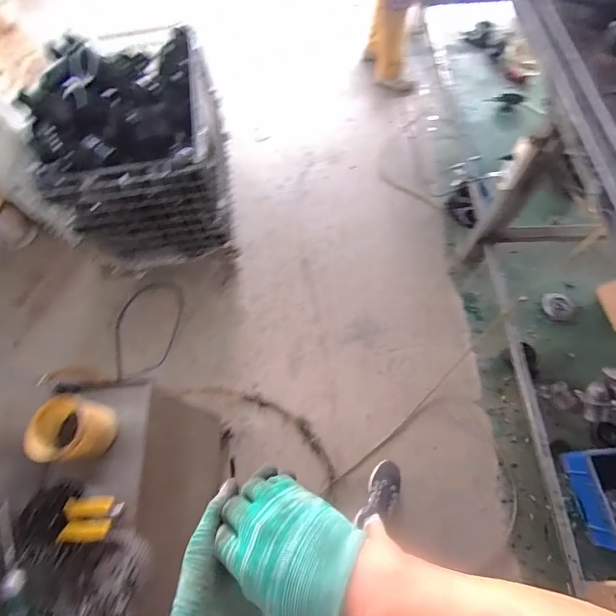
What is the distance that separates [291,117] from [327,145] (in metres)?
0.344

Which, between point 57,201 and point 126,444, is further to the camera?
point 57,201

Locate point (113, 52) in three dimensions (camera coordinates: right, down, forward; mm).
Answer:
(-724, -948, 1285)

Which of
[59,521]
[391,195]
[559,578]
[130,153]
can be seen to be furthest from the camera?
[391,195]

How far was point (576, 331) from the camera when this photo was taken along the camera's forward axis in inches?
58.30

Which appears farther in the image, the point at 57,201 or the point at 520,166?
the point at 57,201

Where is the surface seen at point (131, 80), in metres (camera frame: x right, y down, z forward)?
(-0.694, -0.893, 1.356)

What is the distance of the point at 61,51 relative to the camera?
4.211 ft

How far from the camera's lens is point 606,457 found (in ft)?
3.758

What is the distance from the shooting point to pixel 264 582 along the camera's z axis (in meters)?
0.276

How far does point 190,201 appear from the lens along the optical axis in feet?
4.119

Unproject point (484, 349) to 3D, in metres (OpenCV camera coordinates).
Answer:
(0.735, 0.171, 1.442)

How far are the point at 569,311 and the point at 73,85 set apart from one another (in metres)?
2.163

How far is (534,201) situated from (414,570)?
202.4cm

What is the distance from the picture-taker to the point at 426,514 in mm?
1253

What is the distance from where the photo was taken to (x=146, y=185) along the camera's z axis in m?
1.193

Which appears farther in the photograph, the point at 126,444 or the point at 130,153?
the point at 130,153

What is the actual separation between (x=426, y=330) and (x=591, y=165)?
0.791 m

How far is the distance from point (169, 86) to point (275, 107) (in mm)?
950

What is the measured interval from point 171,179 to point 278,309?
69.1 cm

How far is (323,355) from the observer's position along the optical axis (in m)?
1.463

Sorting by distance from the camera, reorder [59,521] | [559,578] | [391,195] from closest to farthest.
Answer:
[59,521] < [559,578] < [391,195]

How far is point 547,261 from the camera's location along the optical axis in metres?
1.742
